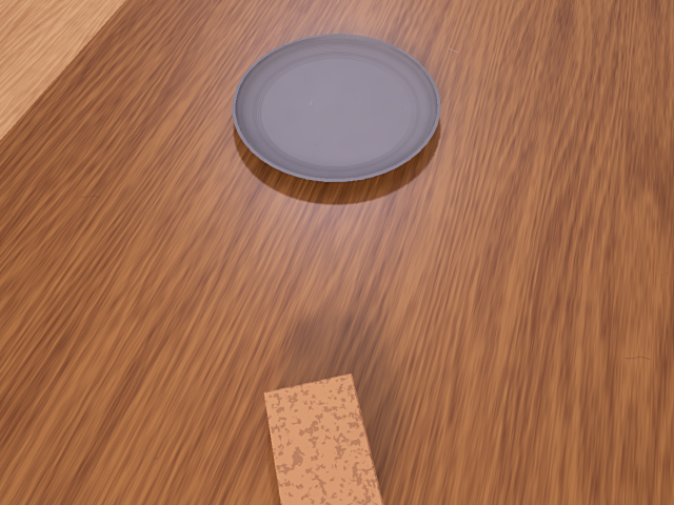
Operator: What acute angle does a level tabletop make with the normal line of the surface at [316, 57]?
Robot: Approx. 76 degrees
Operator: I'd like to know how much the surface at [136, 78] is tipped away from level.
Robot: Approx. 0 degrees
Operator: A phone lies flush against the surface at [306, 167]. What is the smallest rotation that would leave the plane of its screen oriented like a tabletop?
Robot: Approx. 18 degrees
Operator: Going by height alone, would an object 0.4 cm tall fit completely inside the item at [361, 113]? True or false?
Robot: True
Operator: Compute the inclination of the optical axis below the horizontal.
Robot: Approx. 59 degrees
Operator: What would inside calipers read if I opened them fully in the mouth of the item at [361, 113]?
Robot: Approx. 13.5 cm
